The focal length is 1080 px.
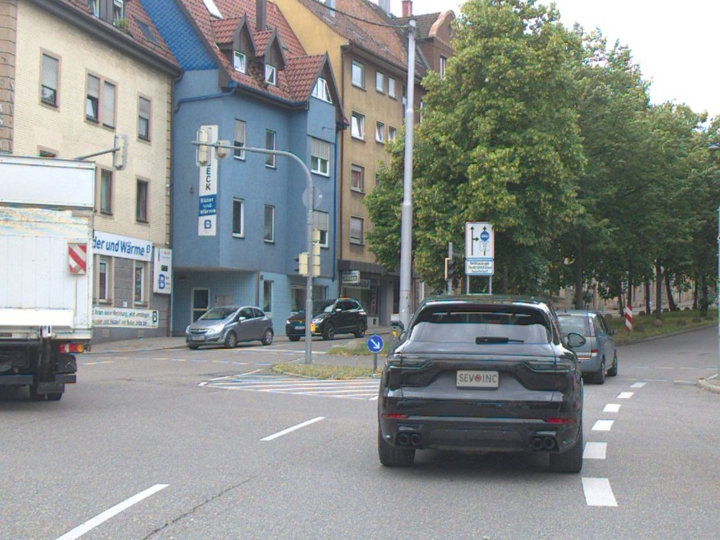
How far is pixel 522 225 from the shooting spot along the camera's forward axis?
34.4 m

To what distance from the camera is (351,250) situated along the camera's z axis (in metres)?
56.2

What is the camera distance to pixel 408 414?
9.47m

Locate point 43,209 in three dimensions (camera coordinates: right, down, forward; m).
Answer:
(-4.46, -0.80, 15.57)

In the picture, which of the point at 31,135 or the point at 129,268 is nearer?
the point at 31,135

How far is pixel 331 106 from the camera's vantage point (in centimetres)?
5275

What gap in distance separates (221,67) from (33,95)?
10710 millimetres

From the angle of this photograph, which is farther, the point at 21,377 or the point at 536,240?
the point at 536,240

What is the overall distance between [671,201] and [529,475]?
3463 centimetres

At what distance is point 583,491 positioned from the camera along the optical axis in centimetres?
918

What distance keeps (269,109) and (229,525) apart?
4317 cm

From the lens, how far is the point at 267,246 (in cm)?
4934

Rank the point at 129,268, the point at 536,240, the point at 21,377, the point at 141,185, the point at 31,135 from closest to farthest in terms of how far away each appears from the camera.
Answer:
the point at 21,377, the point at 536,240, the point at 31,135, the point at 129,268, the point at 141,185

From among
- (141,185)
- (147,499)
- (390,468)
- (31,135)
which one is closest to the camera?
(147,499)

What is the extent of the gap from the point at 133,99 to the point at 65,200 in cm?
2912

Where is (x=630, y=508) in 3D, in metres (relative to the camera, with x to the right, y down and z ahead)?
(2.13, 1.79, 8.32)

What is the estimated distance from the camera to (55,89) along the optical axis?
3884cm

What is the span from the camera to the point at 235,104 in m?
47.3

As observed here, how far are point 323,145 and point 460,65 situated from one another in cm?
1798

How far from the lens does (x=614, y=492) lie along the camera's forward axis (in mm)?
9103

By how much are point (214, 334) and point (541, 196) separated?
40.0ft

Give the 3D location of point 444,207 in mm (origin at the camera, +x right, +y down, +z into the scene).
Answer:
(2756, -1951, 34997)
